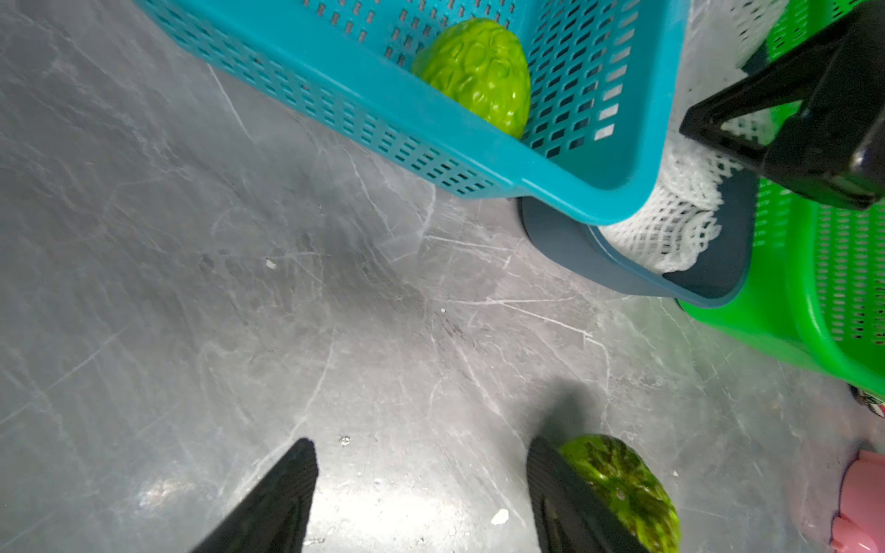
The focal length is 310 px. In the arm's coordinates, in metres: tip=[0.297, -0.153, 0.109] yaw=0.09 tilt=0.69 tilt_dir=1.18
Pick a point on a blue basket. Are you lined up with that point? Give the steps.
Blue basket: pixel (433, 122)
Going straight down, the gripper lands at: (369, 390)
Offset right in the image ≈ -0.002 m
Offset up in the image ≈ 0.097 m
Image right, in the arm's axes = (cos(yaw), sin(yaw)) = (cos(0.09), sin(0.09)) = (0.996, 0.090)
Image up, in the arm's axes = (-sin(yaw), cos(yaw)) = (-0.090, 0.996)
Move = offset right · image right + offset up · image up = -0.002 · (0.996, 0.090) + 0.097 · (-0.090, 0.996) = (-0.011, 0.096) m
Target = tip + move = (0.297, -0.153) + (-0.011, 0.096) = (0.286, -0.057) m
Length of the move = √((-0.011)² + 0.096²) = 0.097 m
Lined up (within 0.02 m)? 0.097 ≥ 0.02, so no
